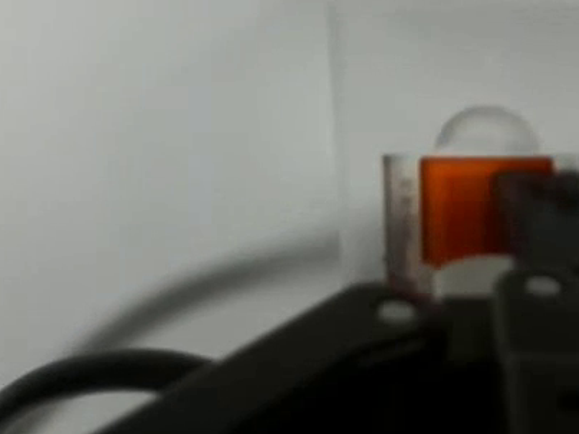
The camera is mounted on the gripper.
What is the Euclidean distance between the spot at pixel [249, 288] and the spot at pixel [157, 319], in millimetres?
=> 23 mm
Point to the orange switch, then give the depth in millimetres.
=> [457, 206], 172 mm
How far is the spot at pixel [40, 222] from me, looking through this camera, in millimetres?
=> 231 mm
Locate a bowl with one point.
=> no bowl in this image
